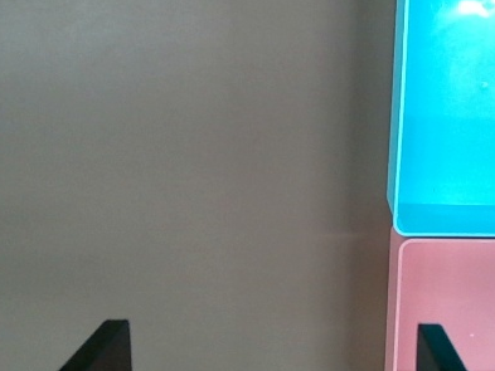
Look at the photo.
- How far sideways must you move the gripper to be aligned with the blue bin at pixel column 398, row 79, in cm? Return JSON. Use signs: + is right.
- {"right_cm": 10.9}
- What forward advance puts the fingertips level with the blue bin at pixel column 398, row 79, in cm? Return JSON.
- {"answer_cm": 37.2}
